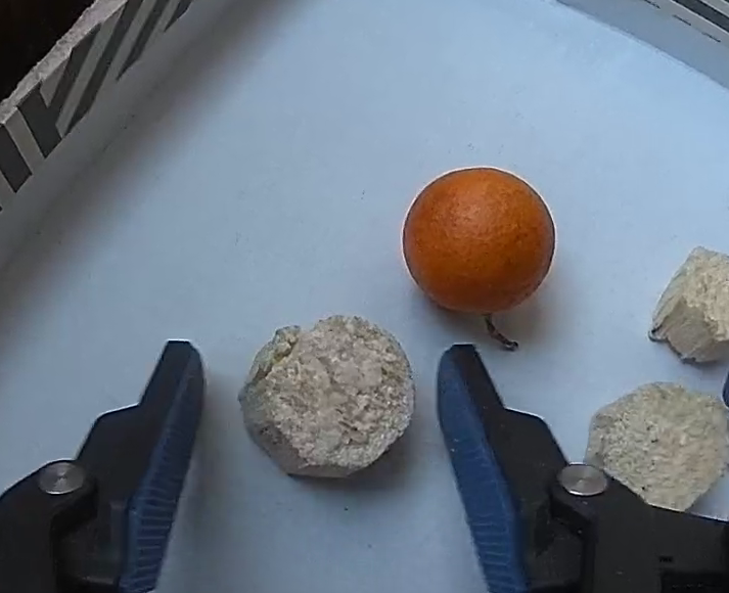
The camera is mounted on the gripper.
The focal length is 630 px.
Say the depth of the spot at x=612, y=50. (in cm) 19.1cm
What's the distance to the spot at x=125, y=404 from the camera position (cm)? 12.8cm
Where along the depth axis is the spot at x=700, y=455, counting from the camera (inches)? 4.7in
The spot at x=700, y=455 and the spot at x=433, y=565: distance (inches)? 2.4in
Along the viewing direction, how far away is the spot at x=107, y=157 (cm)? 14.8cm
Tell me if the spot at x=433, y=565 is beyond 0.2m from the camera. no
